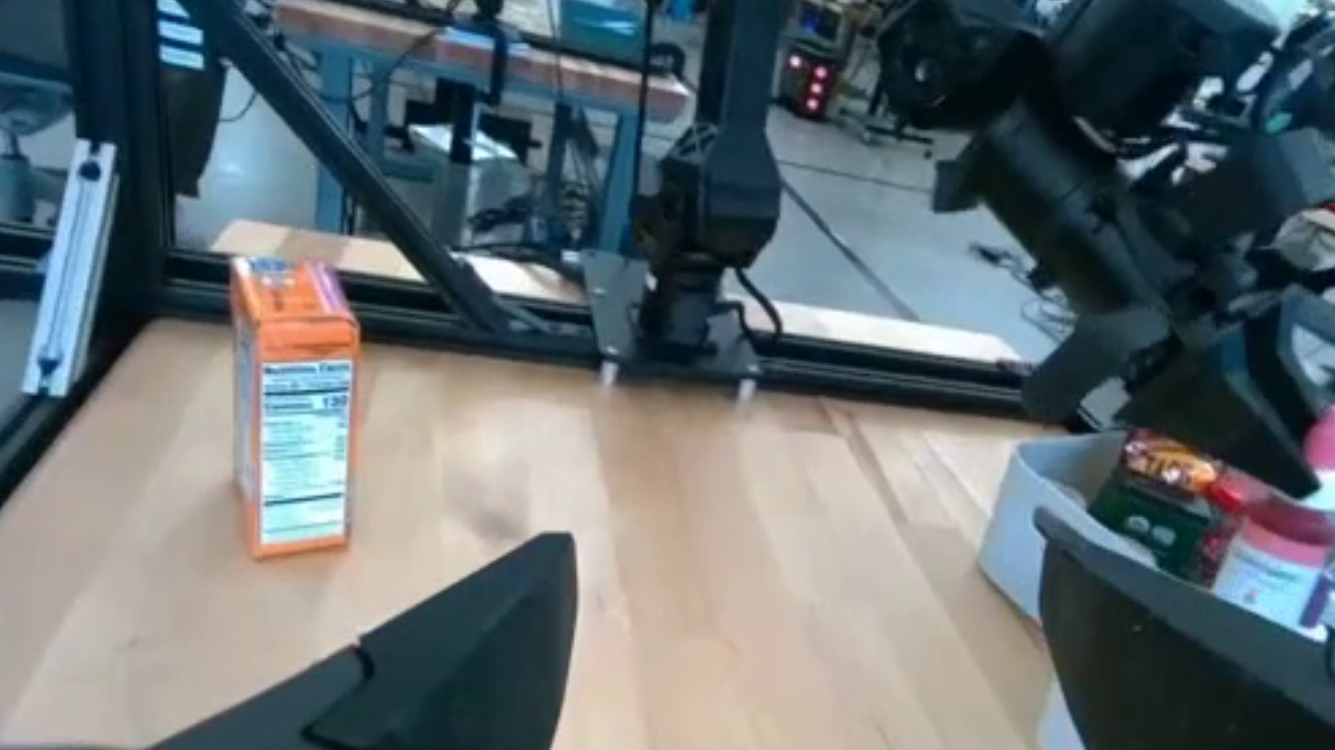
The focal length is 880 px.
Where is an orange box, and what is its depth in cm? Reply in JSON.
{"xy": [296, 331], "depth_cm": 36.2}
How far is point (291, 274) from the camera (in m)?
0.389
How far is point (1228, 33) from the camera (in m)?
0.340
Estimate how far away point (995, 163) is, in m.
0.408
